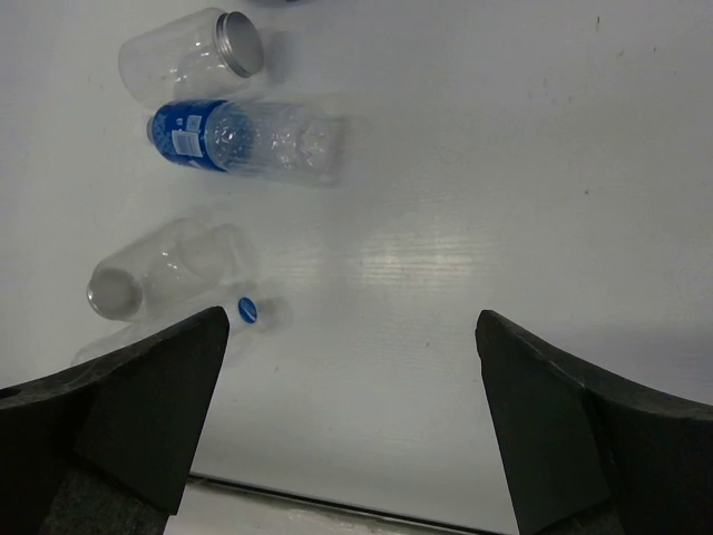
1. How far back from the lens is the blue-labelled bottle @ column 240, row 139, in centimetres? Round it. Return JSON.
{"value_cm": 39}
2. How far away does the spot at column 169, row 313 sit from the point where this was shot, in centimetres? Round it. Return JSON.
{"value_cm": 46}
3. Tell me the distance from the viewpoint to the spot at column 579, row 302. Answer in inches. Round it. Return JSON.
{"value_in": 12}
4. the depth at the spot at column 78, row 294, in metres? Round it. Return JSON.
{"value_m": 0.52}
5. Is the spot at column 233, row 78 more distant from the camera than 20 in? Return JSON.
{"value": false}
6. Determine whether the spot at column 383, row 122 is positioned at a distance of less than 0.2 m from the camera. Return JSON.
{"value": false}
